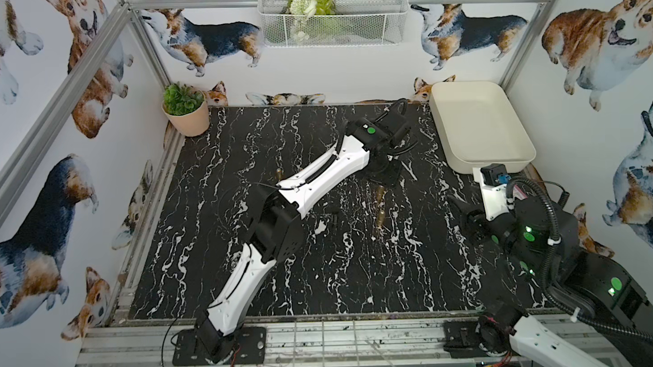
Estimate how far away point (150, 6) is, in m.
0.961
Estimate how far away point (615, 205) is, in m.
0.787
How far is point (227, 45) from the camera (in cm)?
108.0
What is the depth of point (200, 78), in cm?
117.5
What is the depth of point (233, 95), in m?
1.256
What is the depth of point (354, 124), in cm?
65.6
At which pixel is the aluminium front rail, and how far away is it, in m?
(408, 345), 0.757 m
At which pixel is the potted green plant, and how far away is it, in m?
(186, 105), 1.055 m
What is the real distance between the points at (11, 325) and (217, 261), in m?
0.397
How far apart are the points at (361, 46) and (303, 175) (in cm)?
49.4
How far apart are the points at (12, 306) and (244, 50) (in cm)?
82.0
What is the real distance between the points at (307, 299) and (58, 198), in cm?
59.0
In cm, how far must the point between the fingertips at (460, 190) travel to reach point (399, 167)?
15.9
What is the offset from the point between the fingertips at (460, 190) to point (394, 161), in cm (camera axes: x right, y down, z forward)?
-10.4, -4.9, 13.0
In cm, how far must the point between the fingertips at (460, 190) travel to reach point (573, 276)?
23.6
